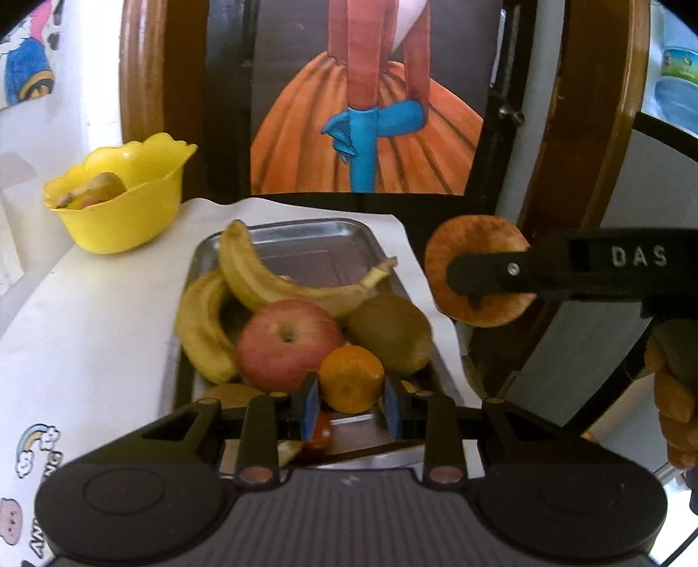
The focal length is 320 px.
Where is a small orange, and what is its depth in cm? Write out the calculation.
Pixel: (350, 377)
Endpoints: (345, 412), (355, 346)
Apparent span = sqrt((355 - 345)**2 + (412 - 346)**2) = 67 px
Actual span ~ 3.0 cm
Depth = focal length * actual span / apparent span = 320 * 3.0 / 67 = 14.3 cm
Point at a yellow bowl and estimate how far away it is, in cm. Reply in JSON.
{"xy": [122, 223], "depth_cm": 28.4}
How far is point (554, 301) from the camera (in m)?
0.685
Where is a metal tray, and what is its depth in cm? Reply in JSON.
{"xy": [326, 251], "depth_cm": 35.9}
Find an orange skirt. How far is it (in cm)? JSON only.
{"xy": [294, 158], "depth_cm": 67.4}
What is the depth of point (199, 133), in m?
0.537
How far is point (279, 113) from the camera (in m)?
0.595
